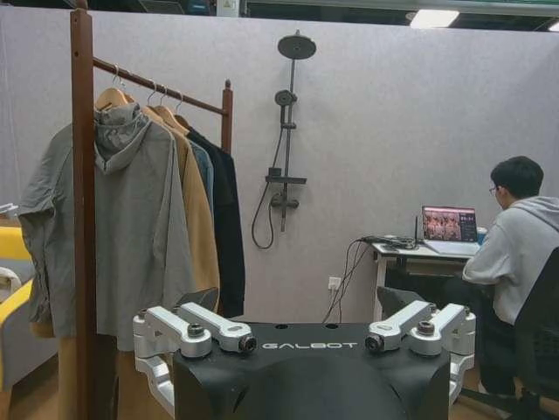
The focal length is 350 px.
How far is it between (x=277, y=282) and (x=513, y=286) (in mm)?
1458

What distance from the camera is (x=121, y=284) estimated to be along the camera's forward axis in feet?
3.143

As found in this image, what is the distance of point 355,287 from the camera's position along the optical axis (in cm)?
242.9

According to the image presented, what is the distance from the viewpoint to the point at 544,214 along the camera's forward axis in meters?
1.415

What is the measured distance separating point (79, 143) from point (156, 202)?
24.3 cm

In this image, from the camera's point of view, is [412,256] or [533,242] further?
[412,256]

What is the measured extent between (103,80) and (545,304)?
2782 mm

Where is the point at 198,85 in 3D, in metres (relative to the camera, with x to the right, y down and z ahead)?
(-0.572, -0.891, 2.358)

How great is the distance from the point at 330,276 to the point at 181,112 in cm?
152.9

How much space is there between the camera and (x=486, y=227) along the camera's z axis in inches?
93.66

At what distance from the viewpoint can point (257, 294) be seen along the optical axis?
2.489 m

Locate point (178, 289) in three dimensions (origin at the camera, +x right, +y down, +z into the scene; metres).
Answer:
(-0.273, 0.197, 0.907)

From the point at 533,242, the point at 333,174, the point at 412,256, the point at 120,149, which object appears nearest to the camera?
the point at 120,149

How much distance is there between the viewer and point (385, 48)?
2294mm

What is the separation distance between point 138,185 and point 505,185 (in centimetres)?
158.5

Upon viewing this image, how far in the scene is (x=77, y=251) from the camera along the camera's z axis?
0.914 metres

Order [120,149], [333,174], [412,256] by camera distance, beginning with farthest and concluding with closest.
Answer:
[333,174] → [412,256] → [120,149]

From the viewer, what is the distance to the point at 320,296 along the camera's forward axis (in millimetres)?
2477

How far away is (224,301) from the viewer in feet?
4.066

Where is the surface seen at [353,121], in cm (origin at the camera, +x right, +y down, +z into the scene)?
(48.9, -63.9, 234.9)

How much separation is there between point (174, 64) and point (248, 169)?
0.880 m

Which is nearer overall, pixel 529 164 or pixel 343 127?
pixel 529 164

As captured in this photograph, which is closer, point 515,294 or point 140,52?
point 515,294
